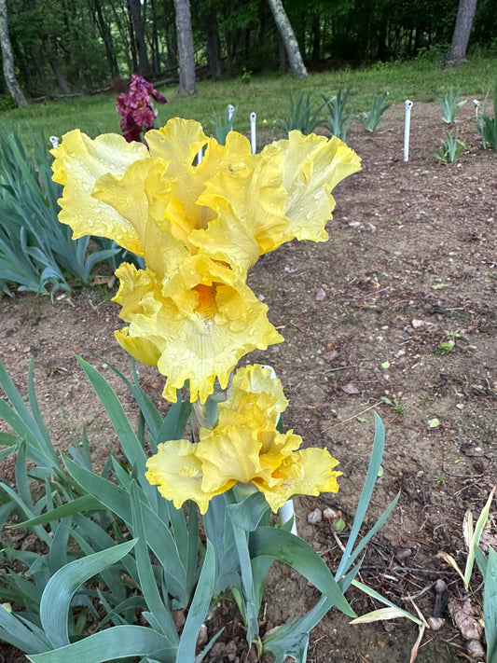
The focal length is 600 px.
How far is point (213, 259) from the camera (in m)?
0.299
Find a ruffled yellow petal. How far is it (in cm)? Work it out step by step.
Position in the image: (195, 323)
Endpoints: (118, 291), (264, 349)
Size in pixels = √((264 - 118)² + (349 - 291)²) = 157 px
Actual size ≈ 7.7 cm
Depth = focal length × actual size / size in pixels = 600 × 7.7 / 157 = 29.4 cm
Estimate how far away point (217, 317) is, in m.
0.305
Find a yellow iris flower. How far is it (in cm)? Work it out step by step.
Position in the image: (195, 235)
Endpoints: (144, 361), (240, 134)
Size in pixels = √((240 - 144)² + (361 - 134)²) = 246 px
Actual size ≈ 12.3 cm
Depth = focal length × actual size / size in pixels = 600 × 12.3 / 246 = 30.0 cm
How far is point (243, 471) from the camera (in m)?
0.332
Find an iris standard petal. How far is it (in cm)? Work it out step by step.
Position in the image: (83, 180)
Endpoints: (84, 133), (103, 236)
Size in pixels = √((103 - 84)² + (236 - 133)²) = 105 px
Actual size ≈ 5.6 cm
Depth = focal length × actual size / size in pixels = 600 × 5.6 / 105 = 32.0 cm
